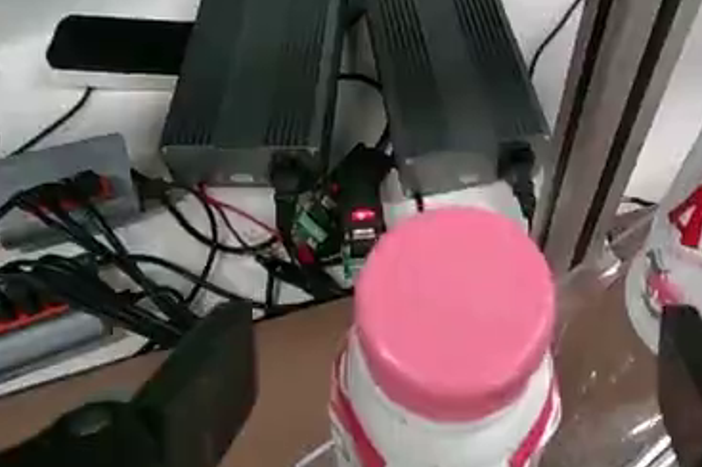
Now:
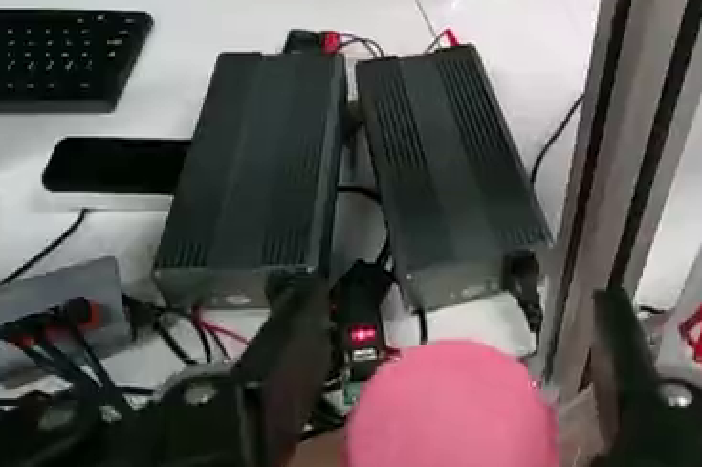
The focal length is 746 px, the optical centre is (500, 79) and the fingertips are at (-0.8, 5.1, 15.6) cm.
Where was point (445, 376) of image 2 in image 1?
[451, 244]
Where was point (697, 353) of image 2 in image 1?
[684, 236]
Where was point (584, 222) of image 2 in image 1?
[580, 118]
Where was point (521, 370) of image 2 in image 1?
[523, 239]
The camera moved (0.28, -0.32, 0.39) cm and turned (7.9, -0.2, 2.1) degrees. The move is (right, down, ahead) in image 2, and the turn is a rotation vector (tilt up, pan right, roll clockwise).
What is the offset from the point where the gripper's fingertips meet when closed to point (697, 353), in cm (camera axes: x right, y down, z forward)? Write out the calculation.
Match in image 1: (684, 236)
Lens distortion: small
With the camera's turn undone = (684, 236) rotated by (-7.9, 0.2, -2.1) degrees = (702, 340)
Shift in y = 340 − 353 = -13 px
Pixels from centre = 340 − 79 = 261 px
Depth = (focal length × move down − pixels from centre × move ahead) / shift = (746 × (-0.32) − 261 × 0.39) / (-13) = (-238.72 − 101.79) / (-13) = -340.51 / (-13) = 26.2 cm
Right of the camera = (x − centre x) × depth / focal length = (697 − 500) × 26.2 / 746 = 6.9 cm
Down from the camera = (y − centre y) × depth / focal length = (353 − 79) × 26.2 / 746 = 9.6 cm
Offset = (right, down, depth) − fingertips = (6.9, 9.6, 26.2) − (-0.8, 5.1, 15.6) = (7.7, 4.5, 10.6) cm
Between the fingers? no
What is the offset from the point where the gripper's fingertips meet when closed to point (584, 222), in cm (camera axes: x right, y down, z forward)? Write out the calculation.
Match in image 1: (580, 118)
Lens distortion: small
With the camera's turn undone = (580, 118) rotated by (-7.9, 0.2, -2.1) degrees = (587, 219)
Shift in x = 587 − 584 = 3 px, too small to triangulate
Depth ≈ 40.3 cm
Right of the camera = (x − centre x) × depth / focal length = (584 − 500) × 40.3 / 746 = 4.5 cm
Down from the camera = (y − centre y) × depth / focal length = (222 − 79) × 40.3 / 746 = 7.7 cm
Offset = (right, down, depth) − fingertips = (4.5, 7.7, 40.3) − (-0.8, 5.1, 15.6) = (5.3, 2.6, 24.7) cm
Between the fingers? no
